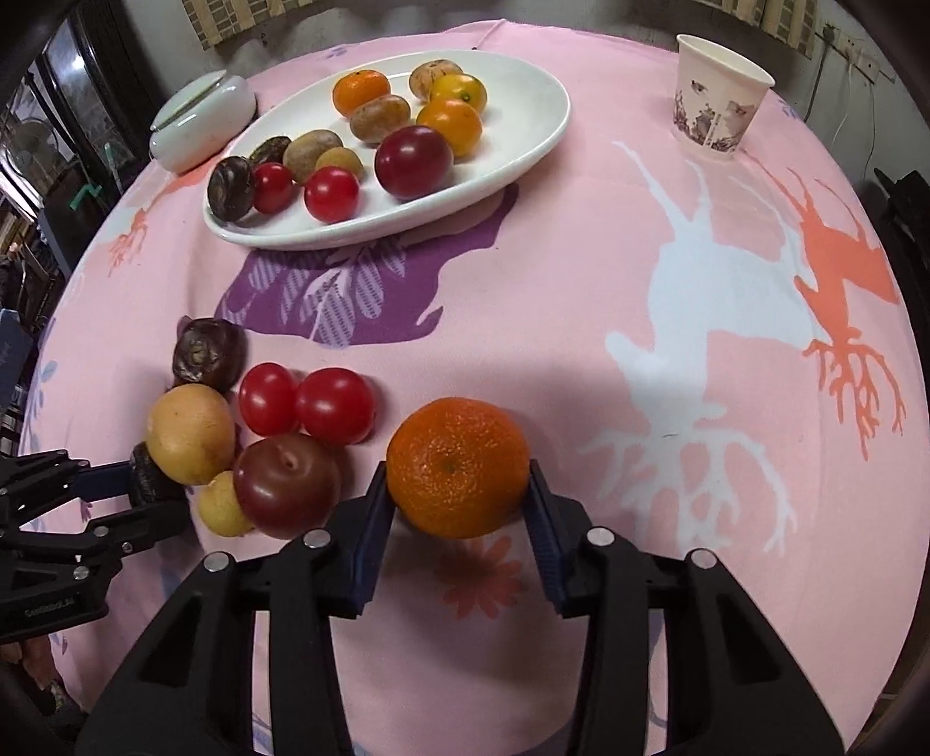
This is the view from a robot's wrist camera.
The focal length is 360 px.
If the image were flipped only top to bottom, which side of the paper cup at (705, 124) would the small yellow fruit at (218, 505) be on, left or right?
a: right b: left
b
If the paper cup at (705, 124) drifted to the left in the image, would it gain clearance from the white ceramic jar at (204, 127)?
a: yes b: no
b
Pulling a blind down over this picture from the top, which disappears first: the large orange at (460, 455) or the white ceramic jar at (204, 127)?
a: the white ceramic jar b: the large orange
a
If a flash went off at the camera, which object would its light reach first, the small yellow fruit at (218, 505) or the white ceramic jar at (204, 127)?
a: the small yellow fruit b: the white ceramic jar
a
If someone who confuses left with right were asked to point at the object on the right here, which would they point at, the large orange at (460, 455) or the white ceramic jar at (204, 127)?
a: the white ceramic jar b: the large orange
a
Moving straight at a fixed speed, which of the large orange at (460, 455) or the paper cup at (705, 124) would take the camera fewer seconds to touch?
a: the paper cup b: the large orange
b
